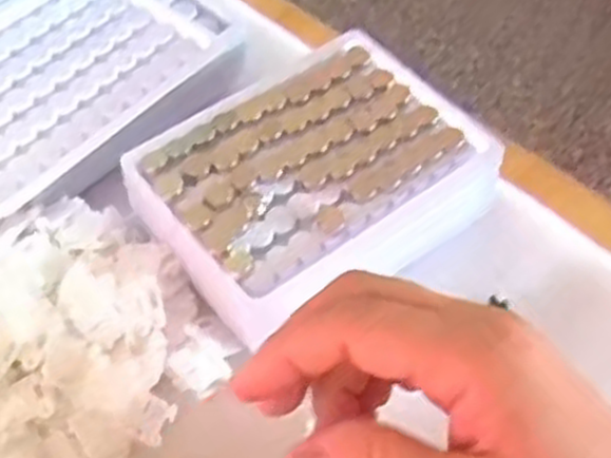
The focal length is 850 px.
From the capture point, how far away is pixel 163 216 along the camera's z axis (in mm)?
339

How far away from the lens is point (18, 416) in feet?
0.993

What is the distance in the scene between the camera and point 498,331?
0.732ft

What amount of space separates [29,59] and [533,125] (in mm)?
1174

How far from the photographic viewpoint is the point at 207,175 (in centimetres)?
34.4

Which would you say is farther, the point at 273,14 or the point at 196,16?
the point at 273,14

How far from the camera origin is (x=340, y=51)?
385 millimetres

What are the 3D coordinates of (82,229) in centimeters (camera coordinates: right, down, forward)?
(-9.3, 0.0, 35.2)

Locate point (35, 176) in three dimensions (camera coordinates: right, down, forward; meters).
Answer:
(-0.111, -0.021, 0.346)

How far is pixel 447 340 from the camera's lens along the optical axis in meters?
0.224

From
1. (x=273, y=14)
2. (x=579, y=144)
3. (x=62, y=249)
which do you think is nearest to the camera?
(x=62, y=249)

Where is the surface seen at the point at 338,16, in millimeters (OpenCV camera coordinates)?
(62, -405, 1633)

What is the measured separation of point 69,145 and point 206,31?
8.7cm

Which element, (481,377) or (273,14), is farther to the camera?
(273,14)

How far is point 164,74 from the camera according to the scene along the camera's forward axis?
37.8 centimetres

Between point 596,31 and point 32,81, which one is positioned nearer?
point 32,81

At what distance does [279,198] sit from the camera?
341 millimetres

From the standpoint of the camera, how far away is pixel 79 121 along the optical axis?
36.3 centimetres

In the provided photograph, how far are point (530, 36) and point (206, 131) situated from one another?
1223mm

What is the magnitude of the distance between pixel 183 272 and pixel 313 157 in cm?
7.1

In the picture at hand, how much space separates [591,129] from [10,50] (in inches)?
47.91

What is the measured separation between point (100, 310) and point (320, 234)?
3.59 inches

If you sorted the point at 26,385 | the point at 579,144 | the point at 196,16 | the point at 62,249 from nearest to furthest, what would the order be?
the point at 26,385
the point at 62,249
the point at 196,16
the point at 579,144
